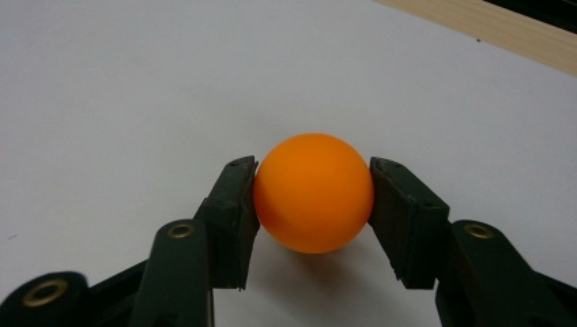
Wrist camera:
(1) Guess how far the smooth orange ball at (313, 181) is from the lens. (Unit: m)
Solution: Its depth is about 0.076 m.
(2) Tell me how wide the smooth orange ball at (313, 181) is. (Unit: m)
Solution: The smooth orange ball at (313, 181): about 0.033 m.
